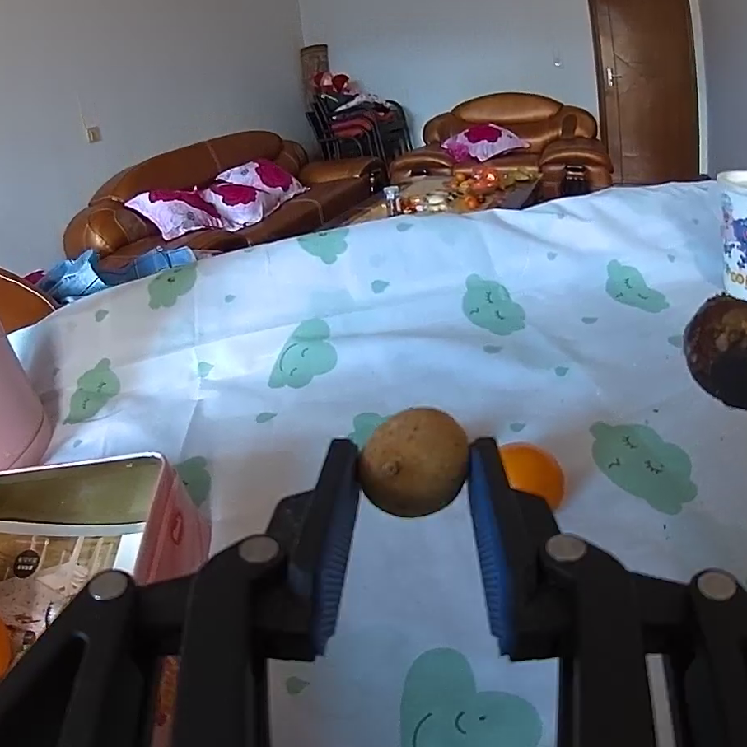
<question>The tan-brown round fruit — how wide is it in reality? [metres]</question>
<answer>0.024 m</answer>
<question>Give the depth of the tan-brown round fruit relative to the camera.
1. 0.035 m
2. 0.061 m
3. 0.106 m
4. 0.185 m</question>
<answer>3</answer>
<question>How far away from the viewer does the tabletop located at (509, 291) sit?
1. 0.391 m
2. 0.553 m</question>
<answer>1</answer>
